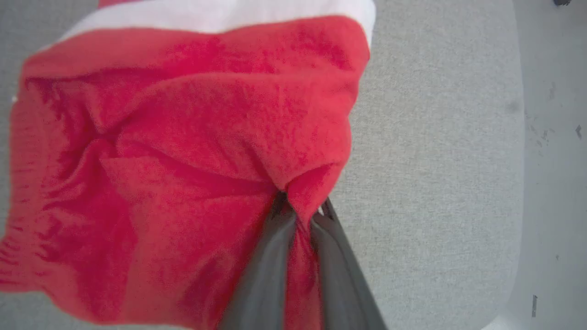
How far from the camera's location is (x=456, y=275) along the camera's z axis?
0.628ft

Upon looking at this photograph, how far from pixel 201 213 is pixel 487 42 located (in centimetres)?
29.6

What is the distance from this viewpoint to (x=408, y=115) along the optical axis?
0.18m

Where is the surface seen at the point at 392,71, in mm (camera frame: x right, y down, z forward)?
(79, -73, 177)

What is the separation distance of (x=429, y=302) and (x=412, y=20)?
238 millimetres

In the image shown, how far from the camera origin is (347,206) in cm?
16.3

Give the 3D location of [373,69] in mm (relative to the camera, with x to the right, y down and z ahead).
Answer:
(62, -73, 172)

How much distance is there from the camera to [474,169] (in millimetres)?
199

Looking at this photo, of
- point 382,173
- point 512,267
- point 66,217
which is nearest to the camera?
point 66,217

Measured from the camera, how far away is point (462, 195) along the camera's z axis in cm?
19.4

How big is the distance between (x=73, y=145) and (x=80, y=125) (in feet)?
0.03

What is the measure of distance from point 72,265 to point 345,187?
0.529 ft

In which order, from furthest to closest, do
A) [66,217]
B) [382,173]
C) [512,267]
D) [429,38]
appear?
[512,267], [429,38], [382,173], [66,217]

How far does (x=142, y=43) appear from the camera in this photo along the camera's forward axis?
0.349 feet

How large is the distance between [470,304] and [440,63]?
0.715ft

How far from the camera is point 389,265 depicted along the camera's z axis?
17.2 centimetres

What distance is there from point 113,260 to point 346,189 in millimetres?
142

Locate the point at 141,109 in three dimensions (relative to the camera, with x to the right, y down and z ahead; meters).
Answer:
(-0.074, -0.027, 0.109)

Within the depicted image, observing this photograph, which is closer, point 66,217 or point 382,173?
point 66,217

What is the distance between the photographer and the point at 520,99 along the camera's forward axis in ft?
0.74

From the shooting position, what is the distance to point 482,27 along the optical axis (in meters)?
0.21

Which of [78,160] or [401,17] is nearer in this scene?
[78,160]

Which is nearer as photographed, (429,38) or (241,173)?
(241,173)
